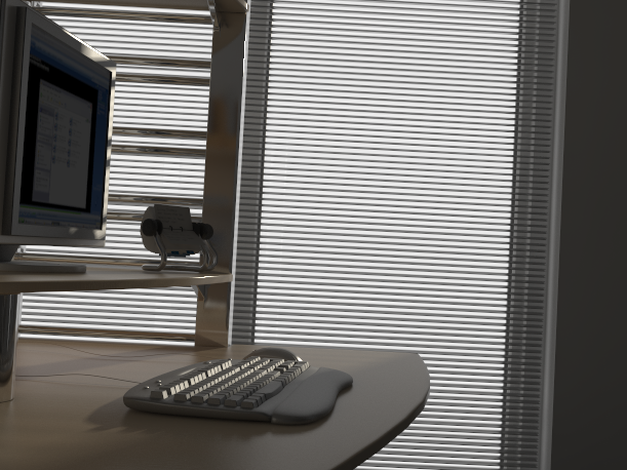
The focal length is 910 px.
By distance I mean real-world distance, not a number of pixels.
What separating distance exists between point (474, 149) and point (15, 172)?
75.5 inches

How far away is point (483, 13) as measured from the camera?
2.93m

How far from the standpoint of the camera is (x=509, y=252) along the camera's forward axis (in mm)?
3006

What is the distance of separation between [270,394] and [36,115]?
0.60m

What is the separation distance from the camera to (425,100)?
302cm

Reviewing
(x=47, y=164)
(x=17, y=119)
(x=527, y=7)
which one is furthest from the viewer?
(x=527, y=7)

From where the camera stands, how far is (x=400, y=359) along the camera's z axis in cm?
189

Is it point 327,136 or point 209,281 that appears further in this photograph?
point 327,136

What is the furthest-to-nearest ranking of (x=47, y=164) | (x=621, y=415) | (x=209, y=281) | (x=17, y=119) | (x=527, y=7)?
(x=527, y=7) > (x=621, y=415) > (x=209, y=281) > (x=47, y=164) > (x=17, y=119)

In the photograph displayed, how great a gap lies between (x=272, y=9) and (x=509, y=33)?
79cm

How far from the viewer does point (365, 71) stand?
3026 millimetres

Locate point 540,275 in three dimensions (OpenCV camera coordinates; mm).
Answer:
(725, 129, 2887)

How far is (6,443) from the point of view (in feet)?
3.15

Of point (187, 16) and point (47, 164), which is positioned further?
point (187, 16)

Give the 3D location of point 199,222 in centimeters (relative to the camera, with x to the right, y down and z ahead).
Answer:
(-25, -3, 201)

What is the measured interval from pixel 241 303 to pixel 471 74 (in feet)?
3.47

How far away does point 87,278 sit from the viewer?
1370mm

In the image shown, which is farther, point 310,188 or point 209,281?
point 310,188

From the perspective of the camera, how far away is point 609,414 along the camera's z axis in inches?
111

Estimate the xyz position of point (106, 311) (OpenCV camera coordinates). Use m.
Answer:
(-0.65, 0.24, 2.90)

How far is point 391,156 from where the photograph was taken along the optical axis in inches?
114

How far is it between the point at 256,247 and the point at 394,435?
1.79 m

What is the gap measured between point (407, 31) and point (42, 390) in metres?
2.07
